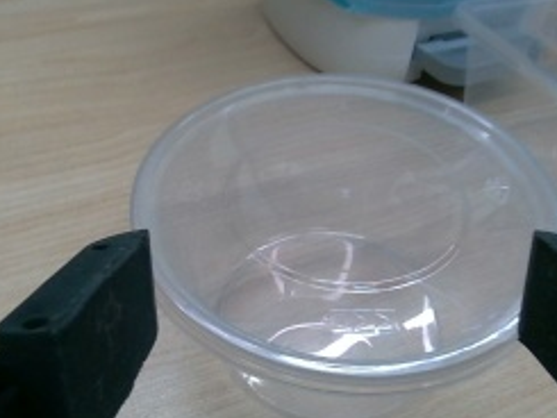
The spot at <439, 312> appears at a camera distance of 17.4 centimeters.
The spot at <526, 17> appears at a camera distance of 25.4 centimeters.
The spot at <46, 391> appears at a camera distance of 6.5 centimeters.
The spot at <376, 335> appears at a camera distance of 17.4 centimeters.
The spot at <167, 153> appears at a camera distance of 14.5 centimeters.
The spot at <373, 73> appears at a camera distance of 29.1 centimeters.
